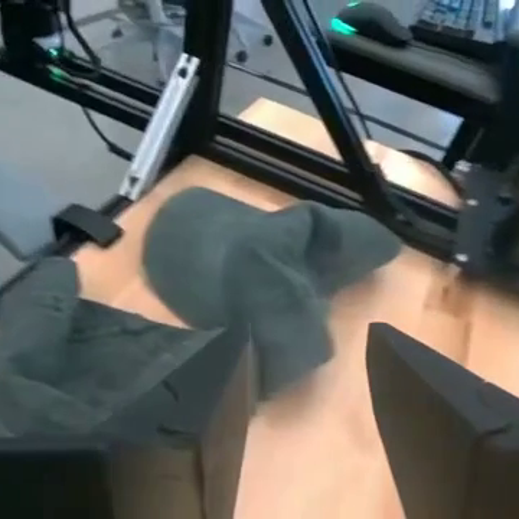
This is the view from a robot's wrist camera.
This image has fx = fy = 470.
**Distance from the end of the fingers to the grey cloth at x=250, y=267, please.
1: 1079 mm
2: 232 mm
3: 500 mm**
2

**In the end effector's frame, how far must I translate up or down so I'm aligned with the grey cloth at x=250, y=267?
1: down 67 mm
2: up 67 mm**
1

